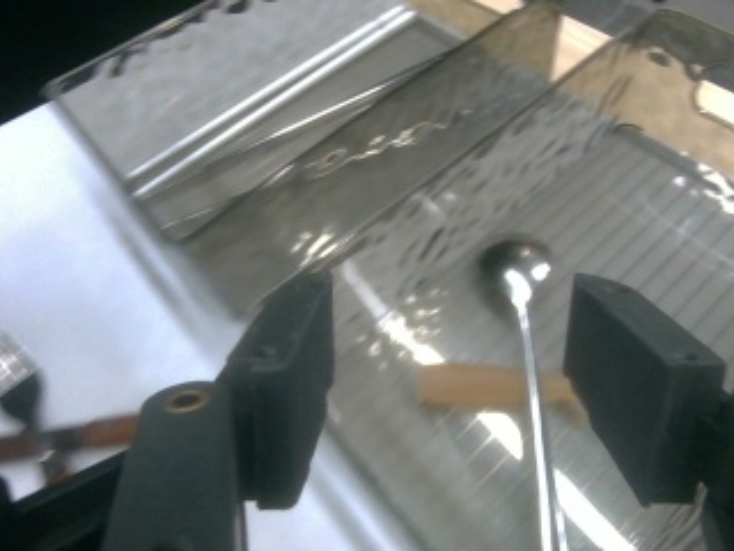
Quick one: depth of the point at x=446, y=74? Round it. 25 cm
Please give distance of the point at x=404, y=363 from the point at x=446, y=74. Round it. 15 cm
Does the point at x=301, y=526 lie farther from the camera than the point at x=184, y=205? No
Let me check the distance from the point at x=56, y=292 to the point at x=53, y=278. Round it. 1 cm
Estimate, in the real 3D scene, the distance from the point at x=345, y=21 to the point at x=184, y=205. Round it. 19 cm
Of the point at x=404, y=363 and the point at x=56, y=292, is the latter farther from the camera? Yes
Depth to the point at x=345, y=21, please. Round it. 38 cm
